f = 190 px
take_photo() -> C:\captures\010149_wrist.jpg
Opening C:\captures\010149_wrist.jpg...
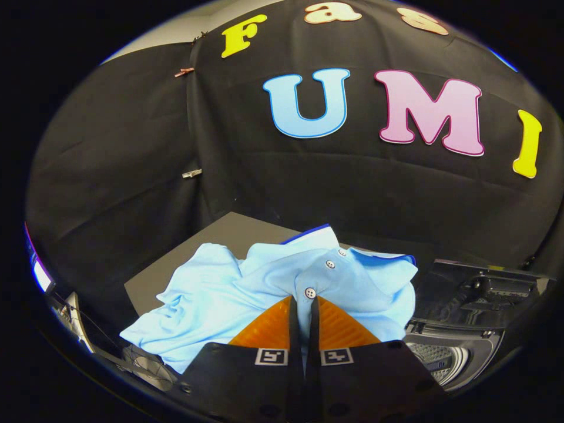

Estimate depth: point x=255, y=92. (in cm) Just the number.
63.9
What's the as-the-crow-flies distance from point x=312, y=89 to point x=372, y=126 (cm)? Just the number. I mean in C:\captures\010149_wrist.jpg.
25.9
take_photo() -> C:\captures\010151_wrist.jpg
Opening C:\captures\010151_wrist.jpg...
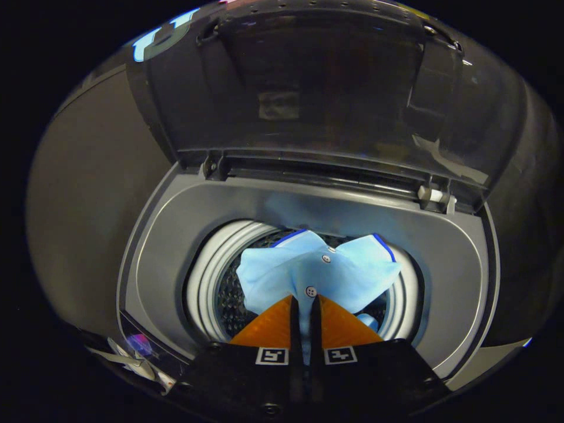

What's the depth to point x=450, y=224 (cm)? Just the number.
12.2
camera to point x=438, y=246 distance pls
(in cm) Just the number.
14.2
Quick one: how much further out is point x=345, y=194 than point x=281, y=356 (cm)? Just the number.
10.4
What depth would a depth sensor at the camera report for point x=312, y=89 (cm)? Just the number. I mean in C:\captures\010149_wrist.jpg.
54.5
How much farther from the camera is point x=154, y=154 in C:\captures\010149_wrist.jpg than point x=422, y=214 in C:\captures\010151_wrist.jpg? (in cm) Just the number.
62.1
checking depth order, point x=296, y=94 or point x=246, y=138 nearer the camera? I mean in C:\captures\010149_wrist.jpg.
point x=296, y=94
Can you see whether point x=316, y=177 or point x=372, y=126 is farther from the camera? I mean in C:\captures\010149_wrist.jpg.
point x=316, y=177
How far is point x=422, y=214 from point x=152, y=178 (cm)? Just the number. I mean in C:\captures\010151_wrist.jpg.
30.7
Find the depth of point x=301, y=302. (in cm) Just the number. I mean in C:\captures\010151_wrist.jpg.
12.8
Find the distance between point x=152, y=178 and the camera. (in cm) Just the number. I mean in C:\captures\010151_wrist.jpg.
20.8
